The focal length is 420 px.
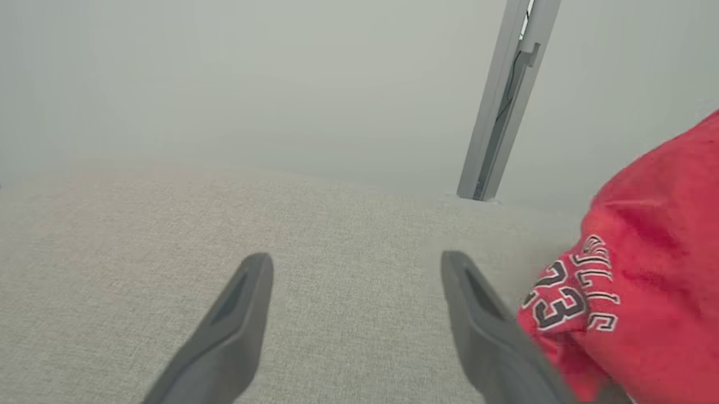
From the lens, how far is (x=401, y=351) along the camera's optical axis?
0.762 feet

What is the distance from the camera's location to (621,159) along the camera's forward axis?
669 mm

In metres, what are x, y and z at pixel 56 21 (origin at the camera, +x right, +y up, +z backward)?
(-0.479, 0.285, -0.676)

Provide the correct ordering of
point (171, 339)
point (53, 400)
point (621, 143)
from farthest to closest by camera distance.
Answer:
point (621, 143), point (171, 339), point (53, 400)

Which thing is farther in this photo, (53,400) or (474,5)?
(474,5)

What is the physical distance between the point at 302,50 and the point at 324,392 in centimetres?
55.7

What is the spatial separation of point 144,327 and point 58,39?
674 mm

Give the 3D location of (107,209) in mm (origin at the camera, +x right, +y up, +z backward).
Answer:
(-205, -6, -341)

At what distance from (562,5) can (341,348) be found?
0.59 metres

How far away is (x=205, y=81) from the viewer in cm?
69.1

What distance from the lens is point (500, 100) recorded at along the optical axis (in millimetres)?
657

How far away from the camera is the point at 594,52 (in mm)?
612

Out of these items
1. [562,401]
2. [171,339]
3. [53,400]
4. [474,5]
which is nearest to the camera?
[562,401]

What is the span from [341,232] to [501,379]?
0.27 metres

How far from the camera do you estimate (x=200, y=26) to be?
2.151 feet

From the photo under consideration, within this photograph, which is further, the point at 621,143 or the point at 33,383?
the point at 621,143

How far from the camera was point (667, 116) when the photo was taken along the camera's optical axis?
2.074 feet

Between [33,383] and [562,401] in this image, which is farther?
[33,383]

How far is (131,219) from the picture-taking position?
0.33m

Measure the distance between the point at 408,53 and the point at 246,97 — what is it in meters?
0.27

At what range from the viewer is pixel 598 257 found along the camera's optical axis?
0.622 ft

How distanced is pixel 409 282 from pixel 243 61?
1.695 ft

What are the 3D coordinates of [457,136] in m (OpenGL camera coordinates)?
(0.157, 0.105, -0.684)
